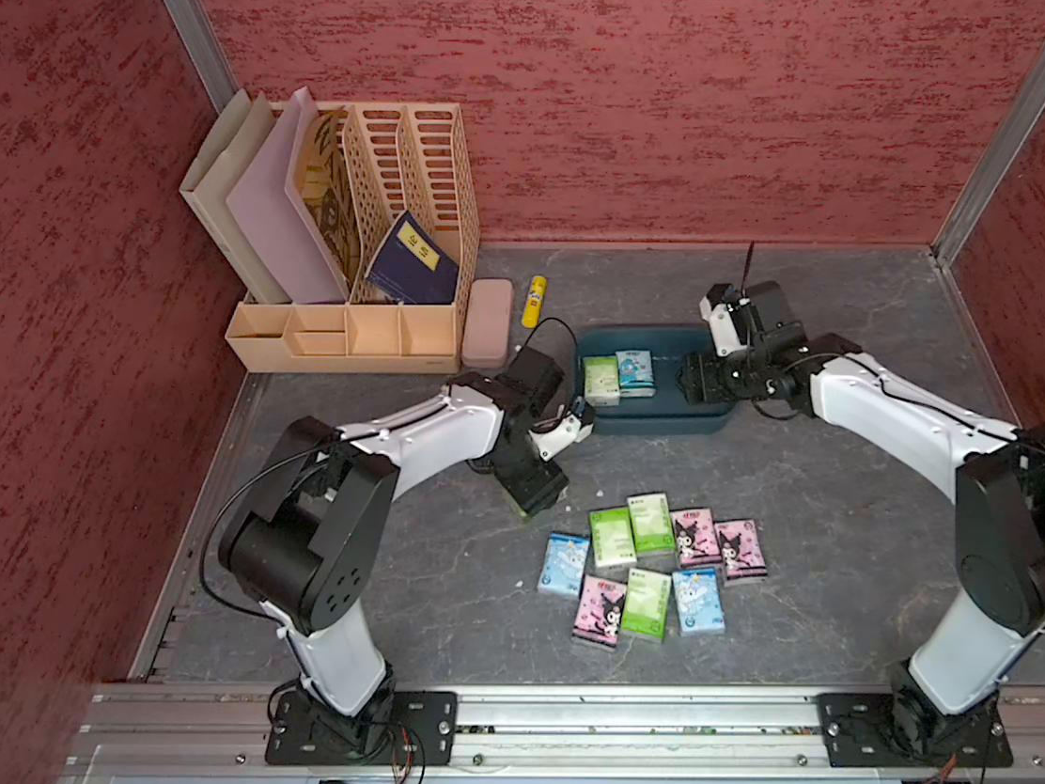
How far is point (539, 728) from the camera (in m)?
0.769
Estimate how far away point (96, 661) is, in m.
0.779
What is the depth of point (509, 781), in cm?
73.8
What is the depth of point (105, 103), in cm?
78.3
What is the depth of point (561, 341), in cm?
110.5
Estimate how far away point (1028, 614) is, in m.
0.472
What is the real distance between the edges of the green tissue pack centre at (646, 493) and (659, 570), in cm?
9.7
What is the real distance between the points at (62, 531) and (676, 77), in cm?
94.7
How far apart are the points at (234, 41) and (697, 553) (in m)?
0.950
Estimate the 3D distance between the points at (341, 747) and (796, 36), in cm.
102.5
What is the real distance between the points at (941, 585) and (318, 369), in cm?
92.9
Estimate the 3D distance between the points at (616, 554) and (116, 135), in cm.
78.4
